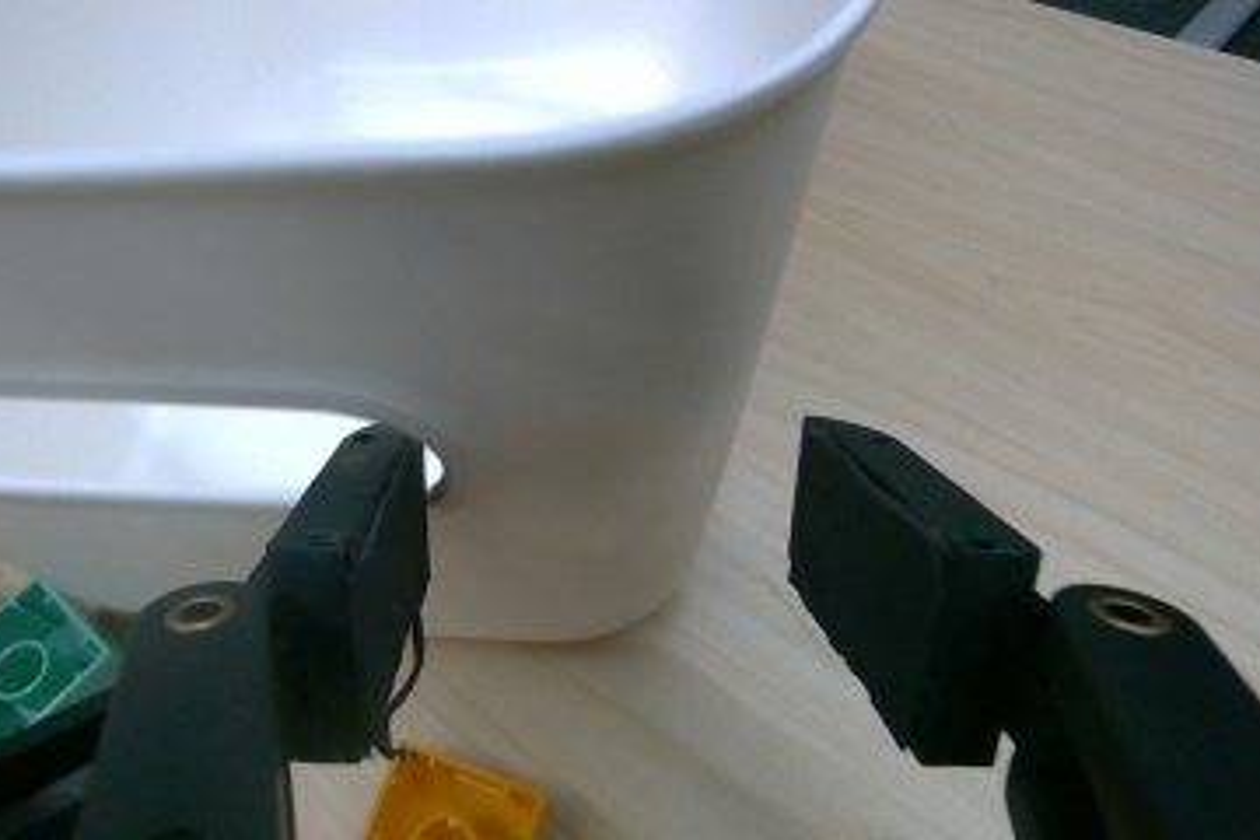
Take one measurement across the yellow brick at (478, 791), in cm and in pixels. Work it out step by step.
True span ≈ 3.2 cm
Edges: (379, 791), (540, 791)
Span in pixels = 540 − 379 = 161 px
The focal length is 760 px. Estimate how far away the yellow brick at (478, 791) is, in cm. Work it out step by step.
Distance = focal length × true span ÷ span in pixels = 760 × 3.2 ÷ 161 = 15.1 cm
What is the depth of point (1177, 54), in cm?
29.9
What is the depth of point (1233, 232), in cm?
24.7
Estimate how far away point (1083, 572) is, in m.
0.187
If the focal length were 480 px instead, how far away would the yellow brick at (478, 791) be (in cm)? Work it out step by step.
Distance = focal length × true span ÷ span in pixels = 480 × 3.2 ÷ 161 = 9.5 cm
